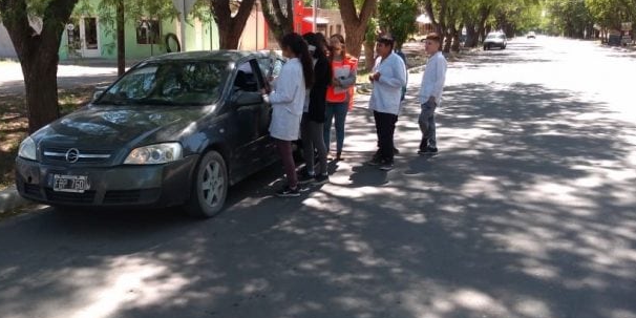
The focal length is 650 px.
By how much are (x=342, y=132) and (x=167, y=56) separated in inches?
96.1

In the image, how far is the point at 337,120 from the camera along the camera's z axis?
27.1 ft

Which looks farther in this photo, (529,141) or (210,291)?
(529,141)

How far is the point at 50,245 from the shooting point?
17.2 feet

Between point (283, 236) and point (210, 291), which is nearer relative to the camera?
point (210, 291)

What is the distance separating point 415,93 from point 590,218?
11.7 m

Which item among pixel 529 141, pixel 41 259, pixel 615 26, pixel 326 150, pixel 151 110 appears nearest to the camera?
pixel 41 259

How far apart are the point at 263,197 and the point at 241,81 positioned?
4.10 feet

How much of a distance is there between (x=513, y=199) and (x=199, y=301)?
3598 mm

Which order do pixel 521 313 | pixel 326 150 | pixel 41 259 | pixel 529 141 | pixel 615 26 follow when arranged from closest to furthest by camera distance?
pixel 521 313, pixel 41 259, pixel 326 150, pixel 529 141, pixel 615 26

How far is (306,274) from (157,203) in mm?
1584

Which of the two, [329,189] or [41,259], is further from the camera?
[329,189]

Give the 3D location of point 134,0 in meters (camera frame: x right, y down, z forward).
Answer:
(-2.98, -2.58, 10.34)

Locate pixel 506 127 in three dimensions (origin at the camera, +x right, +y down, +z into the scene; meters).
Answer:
(3.20, -0.54, 11.10)

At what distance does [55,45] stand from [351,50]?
41.7 ft

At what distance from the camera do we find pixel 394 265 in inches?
186

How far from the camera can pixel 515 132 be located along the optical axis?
1052cm

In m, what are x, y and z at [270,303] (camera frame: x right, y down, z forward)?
(-0.30, 0.91, 4.06)

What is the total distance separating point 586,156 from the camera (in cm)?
850

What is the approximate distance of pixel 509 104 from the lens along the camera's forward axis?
1434cm

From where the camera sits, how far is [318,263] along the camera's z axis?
15.6 feet

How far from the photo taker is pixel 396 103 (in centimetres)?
777

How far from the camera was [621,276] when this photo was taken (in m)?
4.49
